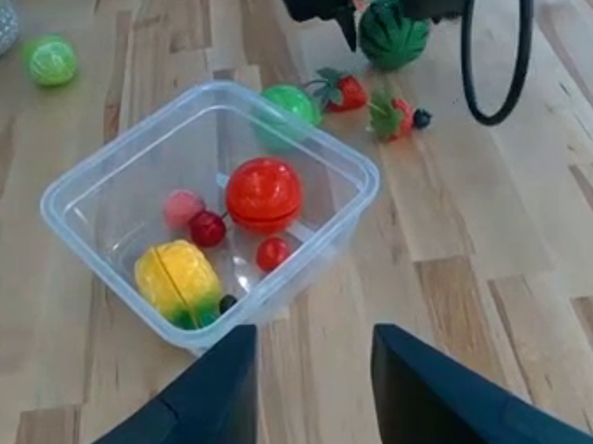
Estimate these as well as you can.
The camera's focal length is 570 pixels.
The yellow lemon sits 35.8 cm from the camera.
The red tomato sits 39.1 cm from the camera.
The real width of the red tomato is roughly 5.3 cm.
